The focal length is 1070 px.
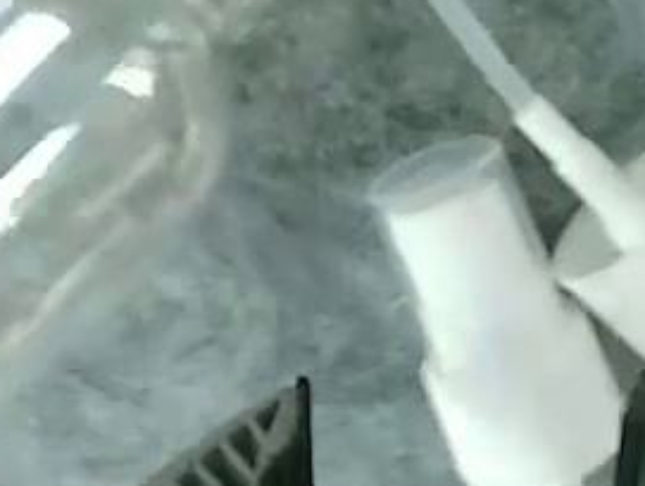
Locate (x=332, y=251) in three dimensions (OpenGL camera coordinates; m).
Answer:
(0.001, -0.001, -0.140)

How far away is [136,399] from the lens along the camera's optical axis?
0.154 metres

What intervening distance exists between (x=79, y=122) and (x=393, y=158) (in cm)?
3.8

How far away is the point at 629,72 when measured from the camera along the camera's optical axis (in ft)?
0.413

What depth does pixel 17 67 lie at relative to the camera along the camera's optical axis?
133 millimetres

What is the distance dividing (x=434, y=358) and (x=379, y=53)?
0.137 feet

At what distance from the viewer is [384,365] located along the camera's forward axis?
0.485 feet

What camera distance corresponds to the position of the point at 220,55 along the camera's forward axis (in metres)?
0.129

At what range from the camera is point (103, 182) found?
138mm

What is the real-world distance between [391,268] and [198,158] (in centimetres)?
2.8

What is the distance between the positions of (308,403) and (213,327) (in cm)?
2.3

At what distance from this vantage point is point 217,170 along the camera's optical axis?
136 millimetres

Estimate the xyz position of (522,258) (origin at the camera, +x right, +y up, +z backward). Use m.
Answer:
(0.025, -0.002, -0.135)

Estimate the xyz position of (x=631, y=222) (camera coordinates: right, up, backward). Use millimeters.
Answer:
(37, 3, -127)

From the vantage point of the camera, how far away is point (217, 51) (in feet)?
0.423

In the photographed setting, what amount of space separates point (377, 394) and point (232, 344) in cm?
2.1

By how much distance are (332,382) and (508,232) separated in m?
0.035

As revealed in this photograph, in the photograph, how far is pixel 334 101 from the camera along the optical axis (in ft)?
0.428
